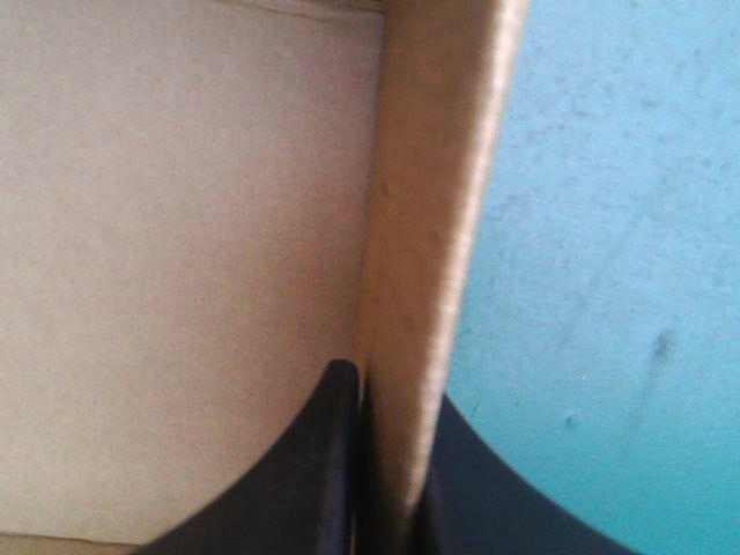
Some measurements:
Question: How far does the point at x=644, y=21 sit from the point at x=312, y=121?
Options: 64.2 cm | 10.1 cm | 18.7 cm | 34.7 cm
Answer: 10.1 cm

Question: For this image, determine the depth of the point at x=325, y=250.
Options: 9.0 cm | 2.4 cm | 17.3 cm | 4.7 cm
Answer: 17.3 cm

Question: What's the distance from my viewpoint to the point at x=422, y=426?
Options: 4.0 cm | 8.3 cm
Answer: 8.3 cm

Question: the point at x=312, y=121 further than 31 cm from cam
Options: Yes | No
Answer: No

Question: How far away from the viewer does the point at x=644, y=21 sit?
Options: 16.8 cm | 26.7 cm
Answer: 16.8 cm

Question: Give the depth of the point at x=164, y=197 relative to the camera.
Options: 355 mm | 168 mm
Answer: 168 mm

